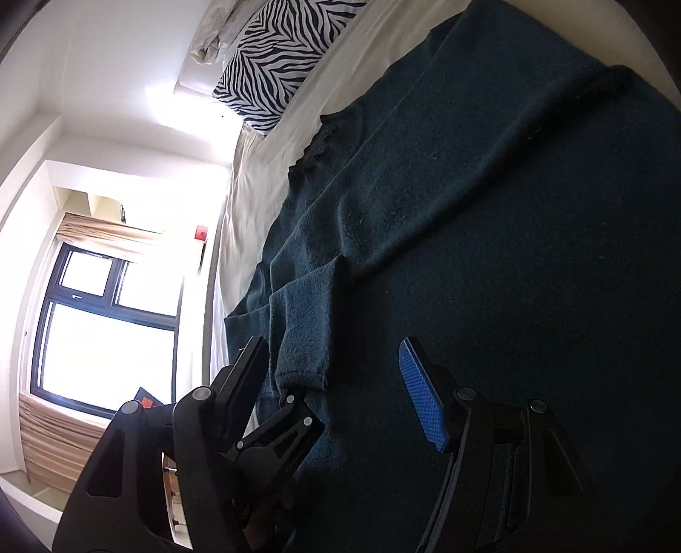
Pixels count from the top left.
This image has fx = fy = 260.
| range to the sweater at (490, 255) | 0.126 meters |
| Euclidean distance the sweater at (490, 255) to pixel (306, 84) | 0.718 meters |
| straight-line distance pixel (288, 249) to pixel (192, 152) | 2.637 meters |
